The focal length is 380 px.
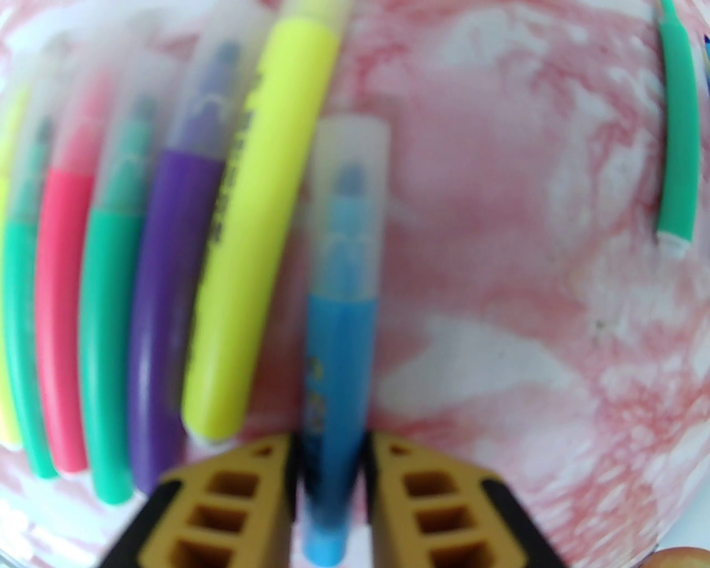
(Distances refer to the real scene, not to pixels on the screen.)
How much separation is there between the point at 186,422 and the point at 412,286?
2.46 inches

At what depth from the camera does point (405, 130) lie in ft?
0.26

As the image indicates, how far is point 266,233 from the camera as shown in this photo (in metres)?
0.07

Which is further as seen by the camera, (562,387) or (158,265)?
(562,387)

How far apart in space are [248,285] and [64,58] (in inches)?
3.43

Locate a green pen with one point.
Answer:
(679, 139)

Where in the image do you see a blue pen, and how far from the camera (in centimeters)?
[339,355], 7.3 centimeters

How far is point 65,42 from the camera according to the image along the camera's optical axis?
67 millimetres

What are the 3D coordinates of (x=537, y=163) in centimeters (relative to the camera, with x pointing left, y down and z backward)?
(-5.3, -2.7, -8.2)

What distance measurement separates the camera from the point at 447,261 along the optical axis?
0.280 feet

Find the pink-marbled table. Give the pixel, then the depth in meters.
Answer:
[499, 333], 0.090 meters

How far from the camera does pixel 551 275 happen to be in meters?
0.09

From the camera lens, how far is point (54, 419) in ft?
0.24

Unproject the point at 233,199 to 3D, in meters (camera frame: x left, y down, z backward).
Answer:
(0.019, -0.013, -0.067)

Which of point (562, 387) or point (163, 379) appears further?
point (562, 387)

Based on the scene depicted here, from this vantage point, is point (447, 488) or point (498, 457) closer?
point (447, 488)

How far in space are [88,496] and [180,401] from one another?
0.280ft

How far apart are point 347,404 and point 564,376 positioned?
0.07 m

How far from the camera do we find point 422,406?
3.65 inches

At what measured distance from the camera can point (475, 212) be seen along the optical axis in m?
0.08
